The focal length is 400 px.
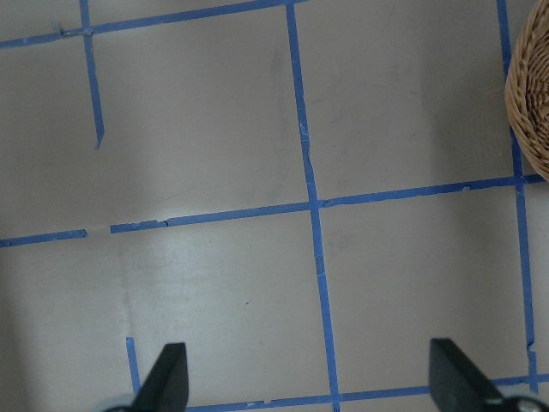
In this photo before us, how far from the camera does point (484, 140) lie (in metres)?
0.457

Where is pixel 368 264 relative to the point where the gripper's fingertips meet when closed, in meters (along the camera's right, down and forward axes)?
(0.098, 0.012, 0.314)

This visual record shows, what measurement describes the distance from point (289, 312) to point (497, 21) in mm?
410

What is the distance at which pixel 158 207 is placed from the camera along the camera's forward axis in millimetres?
483

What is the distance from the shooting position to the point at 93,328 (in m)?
0.499

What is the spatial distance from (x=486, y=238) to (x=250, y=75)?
1.095ft

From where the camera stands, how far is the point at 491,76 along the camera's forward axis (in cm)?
45.2

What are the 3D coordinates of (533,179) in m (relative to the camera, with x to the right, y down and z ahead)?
(0.296, -0.030, 0.457)

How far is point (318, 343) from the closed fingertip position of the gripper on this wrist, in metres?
0.345

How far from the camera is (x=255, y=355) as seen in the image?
1.607ft

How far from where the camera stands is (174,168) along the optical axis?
1.570ft

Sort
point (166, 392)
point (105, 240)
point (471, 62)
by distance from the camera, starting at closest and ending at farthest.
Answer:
point (166, 392) → point (471, 62) → point (105, 240)

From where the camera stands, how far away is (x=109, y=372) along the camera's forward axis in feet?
1.646

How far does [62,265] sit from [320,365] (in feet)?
1.120

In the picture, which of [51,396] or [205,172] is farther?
[51,396]

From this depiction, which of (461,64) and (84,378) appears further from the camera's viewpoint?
(84,378)

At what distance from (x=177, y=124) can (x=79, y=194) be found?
5.83 inches

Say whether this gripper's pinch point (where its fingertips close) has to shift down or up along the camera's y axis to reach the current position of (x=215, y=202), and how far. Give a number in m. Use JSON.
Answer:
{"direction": "up", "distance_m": 0.061}

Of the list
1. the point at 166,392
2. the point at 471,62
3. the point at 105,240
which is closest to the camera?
the point at 166,392

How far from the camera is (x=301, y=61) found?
462 millimetres

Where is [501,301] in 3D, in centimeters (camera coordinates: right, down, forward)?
(26.5, 11.3, 46.9)

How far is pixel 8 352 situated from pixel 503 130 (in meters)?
0.665

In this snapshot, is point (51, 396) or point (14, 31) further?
point (51, 396)

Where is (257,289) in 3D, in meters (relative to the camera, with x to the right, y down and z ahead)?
(-0.022, 0.101, 0.484)

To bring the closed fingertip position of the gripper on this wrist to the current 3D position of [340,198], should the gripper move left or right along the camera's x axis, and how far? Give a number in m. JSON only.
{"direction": "right", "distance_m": 0.063}

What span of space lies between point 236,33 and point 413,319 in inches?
15.61

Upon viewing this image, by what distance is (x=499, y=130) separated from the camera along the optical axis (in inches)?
17.92
